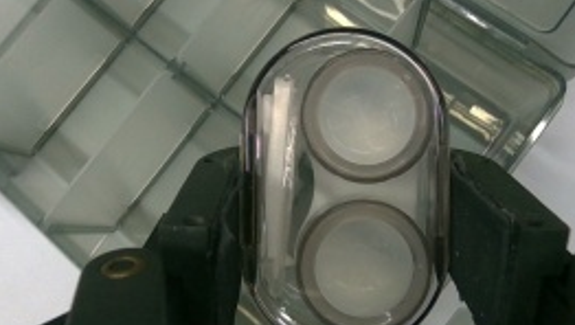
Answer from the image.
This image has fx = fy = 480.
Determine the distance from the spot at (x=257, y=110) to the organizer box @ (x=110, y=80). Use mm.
133 mm.
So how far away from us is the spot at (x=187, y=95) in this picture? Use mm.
167 mm.
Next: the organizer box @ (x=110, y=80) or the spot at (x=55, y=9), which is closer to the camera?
The spot at (x=55, y=9).
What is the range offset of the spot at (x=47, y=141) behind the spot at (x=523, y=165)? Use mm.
31 mm.
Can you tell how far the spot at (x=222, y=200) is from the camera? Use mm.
77 mm.
